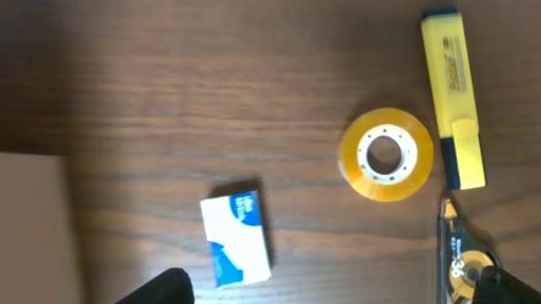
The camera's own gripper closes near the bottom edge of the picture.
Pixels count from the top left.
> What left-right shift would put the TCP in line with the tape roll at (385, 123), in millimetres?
33 mm to the right
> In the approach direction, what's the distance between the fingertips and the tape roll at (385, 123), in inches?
approximately 5.9 in
